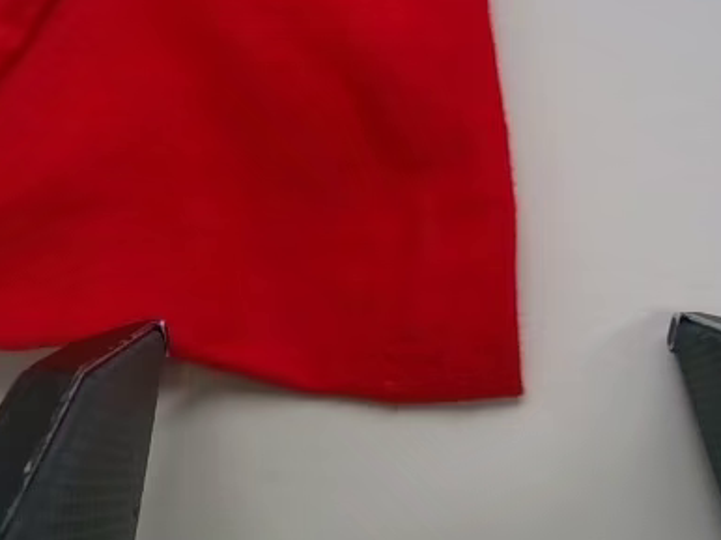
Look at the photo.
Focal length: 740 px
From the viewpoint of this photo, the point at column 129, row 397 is 8 cm away.
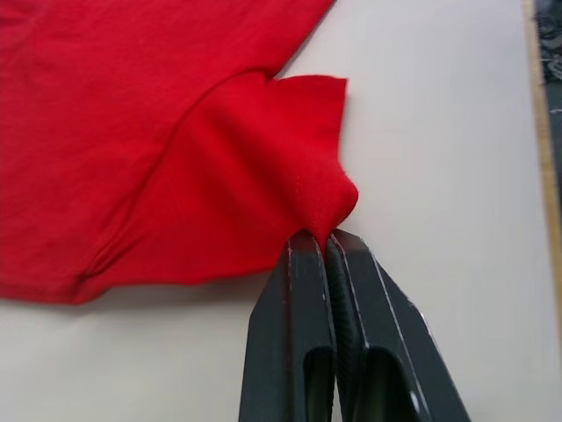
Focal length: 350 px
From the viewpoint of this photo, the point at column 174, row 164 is 14 cm away.
